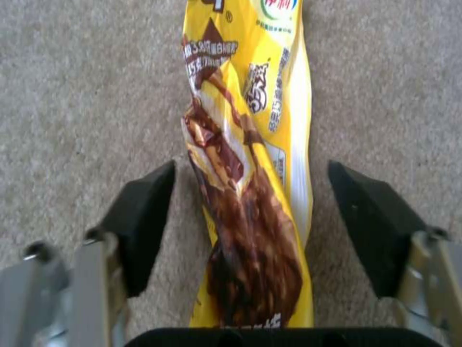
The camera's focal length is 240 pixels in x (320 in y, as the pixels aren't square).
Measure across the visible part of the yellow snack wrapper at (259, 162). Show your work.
Real size ~ 6.0 cm
Edge pixels: (191, 164), (309, 162)
Size in the image = sqrt((309 - 191)**2 + (164 - 162)**2) = 118 px
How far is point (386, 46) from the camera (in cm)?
14.3
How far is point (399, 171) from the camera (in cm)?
12.8
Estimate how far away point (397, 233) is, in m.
0.080
